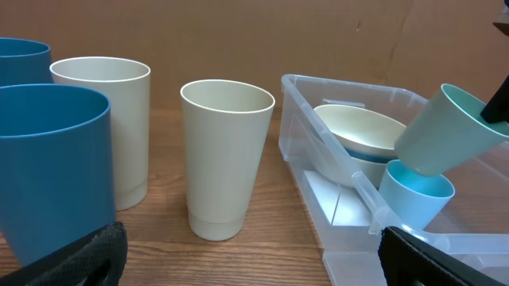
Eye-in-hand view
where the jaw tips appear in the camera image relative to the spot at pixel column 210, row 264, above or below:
above
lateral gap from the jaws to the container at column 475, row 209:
right: 32.5 cm
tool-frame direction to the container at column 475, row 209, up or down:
down
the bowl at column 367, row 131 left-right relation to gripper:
right
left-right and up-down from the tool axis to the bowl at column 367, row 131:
right: 21.0 cm / down: 12.1 cm
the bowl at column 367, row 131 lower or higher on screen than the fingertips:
higher
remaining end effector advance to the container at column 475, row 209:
22.6 cm
